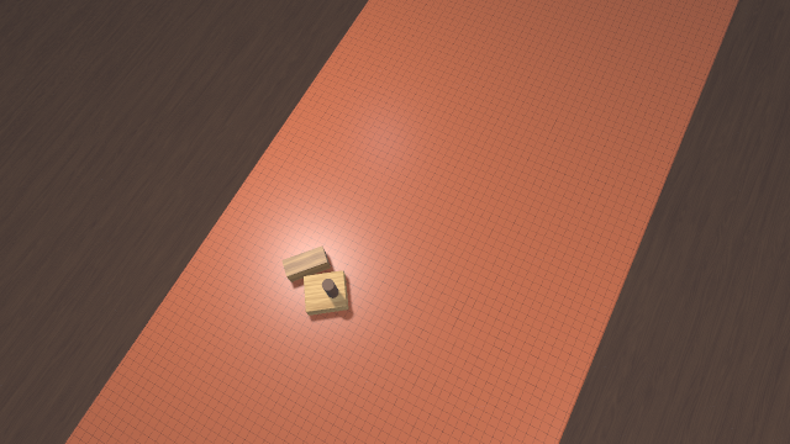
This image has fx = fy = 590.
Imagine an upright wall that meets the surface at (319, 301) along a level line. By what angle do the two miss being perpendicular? approximately 0 deg
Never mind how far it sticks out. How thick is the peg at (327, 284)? approximately 2 cm
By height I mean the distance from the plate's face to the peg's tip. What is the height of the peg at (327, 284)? approximately 4 cm
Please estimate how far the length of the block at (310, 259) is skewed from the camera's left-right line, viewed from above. approximately 19 deg
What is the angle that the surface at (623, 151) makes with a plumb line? approximately 90 deg
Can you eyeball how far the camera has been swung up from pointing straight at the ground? approximately 24 deg
